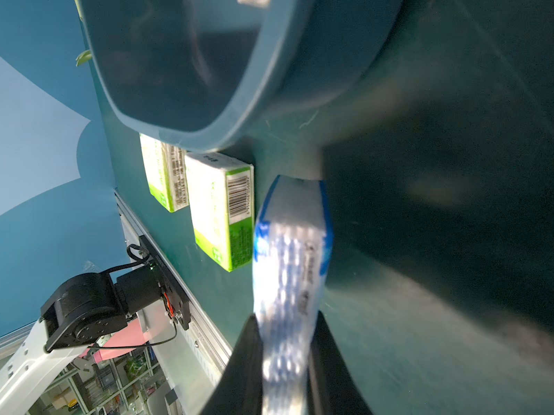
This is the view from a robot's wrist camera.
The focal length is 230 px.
camera depth of the motion-blurred blue packet @ (289, 233) - 7 centimeters
the spot at pixel (316, 144) distance from lens - 12 centimeters
depth of the spot at pixel (364, 365) - 14 centimeters
the spot at pixel (367, 257) depth from viewpoint - 12 centimeters
the spot at pixel (110, 160) depth estimate - 56 centimeters
camera-to-spot at pixel (37, 148) distance - 47 centimeters
the spot at pixel (396, 73) distance from lens - 9 centimeters
